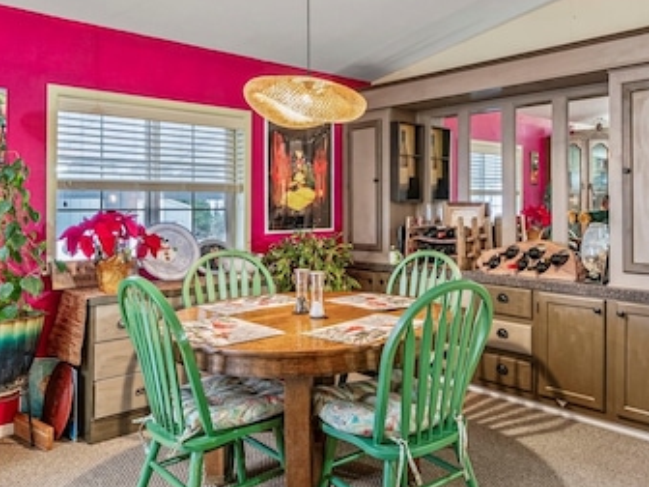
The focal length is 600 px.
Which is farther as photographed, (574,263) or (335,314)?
(574,263)

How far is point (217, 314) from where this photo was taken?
9.19 ft

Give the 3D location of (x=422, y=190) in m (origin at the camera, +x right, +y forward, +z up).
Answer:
(0.80, 4.73, 0.43)

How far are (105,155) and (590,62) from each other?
2945 millimetres

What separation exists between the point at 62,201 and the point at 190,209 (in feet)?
2.57

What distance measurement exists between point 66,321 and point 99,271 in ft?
1.04

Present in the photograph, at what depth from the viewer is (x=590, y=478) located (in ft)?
8.59

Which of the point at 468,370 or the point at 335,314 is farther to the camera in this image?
the point at 335,314

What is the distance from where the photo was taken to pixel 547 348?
3.42 meters

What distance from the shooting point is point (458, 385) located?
2.13 metres

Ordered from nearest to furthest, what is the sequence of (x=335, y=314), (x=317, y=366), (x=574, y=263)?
(x=317, y=366) < (x=335, y=314) < (x=574, y=263)

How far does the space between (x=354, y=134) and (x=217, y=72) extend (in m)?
1.17

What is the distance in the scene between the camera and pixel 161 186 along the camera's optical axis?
413cm

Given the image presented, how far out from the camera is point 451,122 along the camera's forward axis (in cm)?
456

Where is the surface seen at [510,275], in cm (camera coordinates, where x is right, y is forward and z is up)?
(117, 362, -20)

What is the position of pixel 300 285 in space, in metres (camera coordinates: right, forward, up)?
(-0.09, 2.84, -0.19)

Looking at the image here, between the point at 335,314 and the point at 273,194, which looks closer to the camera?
the point at 335,314

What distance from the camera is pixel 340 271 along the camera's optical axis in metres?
4.41

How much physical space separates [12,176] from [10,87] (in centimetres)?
61

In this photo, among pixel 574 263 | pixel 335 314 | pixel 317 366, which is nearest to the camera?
pixel 317 366

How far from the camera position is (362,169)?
15.8 feet

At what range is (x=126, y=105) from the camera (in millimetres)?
3940

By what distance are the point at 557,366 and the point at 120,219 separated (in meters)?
2.62
